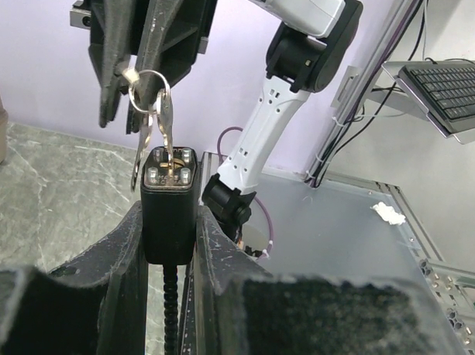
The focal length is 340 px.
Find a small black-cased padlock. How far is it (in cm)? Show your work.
Location: (169, 189)
Edge pixels: (142, 206), (197, 206)
Apparent span = 197 - 142 = 55 px
Physical span ≈ 1.9 cm
Depth = focal length * physical span / apparent span = 340 * 1.9 / 55 = 11.7 cm
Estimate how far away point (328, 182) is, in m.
0.917
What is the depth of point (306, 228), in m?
0.752
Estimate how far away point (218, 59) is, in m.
0.750
